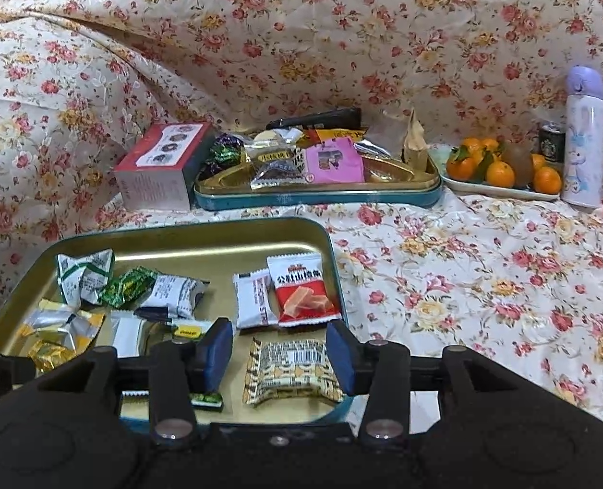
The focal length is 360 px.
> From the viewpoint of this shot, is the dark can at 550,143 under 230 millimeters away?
nope
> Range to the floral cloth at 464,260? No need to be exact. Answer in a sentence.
From where the picture was taken, the floral cloth at 464,260 is about 325 millimeters away.
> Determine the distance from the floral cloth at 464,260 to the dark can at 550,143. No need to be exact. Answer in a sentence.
The distance from the floral cloth at 464,260 to the dark can at 550,143 is 278 millimeters.
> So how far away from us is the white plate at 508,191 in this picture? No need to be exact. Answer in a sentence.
From the lens, the white plate at 508,191 is about 395 millimeters away.
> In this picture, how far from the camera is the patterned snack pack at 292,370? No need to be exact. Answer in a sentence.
The patterned snack pack at 292,370 has a depth from the camera of 221 millimeters.
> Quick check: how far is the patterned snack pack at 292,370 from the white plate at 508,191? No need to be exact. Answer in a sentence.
Taking depth into account, the patterned snack pack at 292,370 and the white plate at 508,191 are 351 millimeters apart.
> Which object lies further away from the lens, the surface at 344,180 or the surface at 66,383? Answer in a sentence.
Given the surface at 344,180 and the surface at 66,383, the farther one from the lens is the surface at 344,180.
